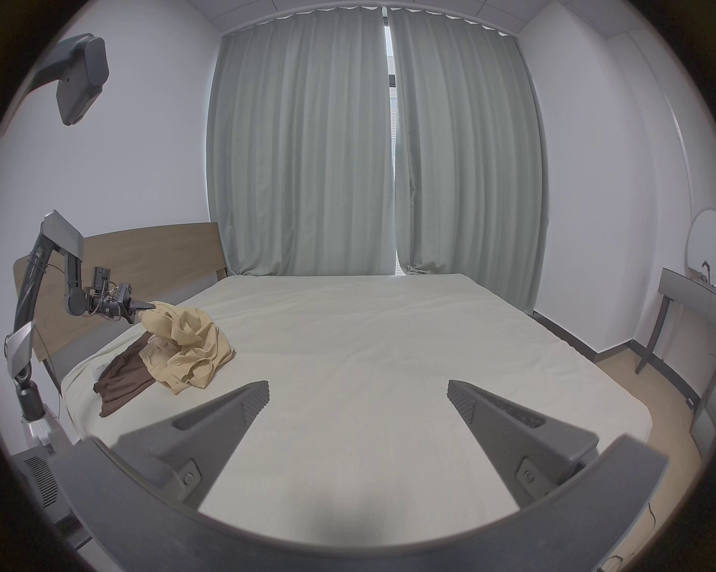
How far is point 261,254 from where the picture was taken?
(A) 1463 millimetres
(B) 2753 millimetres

(A)

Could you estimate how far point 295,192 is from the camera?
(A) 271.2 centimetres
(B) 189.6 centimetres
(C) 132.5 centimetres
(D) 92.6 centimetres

(C)

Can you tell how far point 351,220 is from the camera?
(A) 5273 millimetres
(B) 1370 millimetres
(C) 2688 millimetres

(B)

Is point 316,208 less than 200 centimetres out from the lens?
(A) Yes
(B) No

(A)

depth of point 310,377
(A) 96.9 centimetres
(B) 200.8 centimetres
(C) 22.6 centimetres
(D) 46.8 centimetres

(D)

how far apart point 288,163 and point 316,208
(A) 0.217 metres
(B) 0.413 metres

(B)

